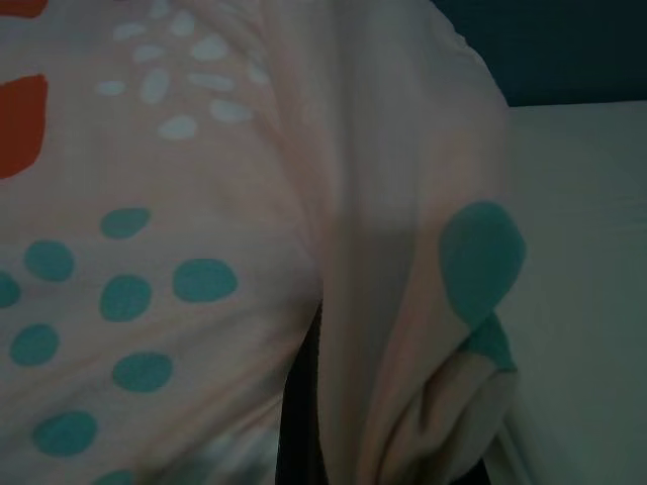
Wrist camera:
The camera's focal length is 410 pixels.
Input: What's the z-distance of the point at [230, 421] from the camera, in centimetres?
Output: 9.2
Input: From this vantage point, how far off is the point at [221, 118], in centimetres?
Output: 11.7
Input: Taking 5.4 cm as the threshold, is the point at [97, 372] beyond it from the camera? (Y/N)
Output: Y
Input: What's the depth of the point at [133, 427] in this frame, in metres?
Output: 0.086
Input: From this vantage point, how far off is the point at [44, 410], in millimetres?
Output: 94
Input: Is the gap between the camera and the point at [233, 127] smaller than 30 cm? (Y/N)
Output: Y
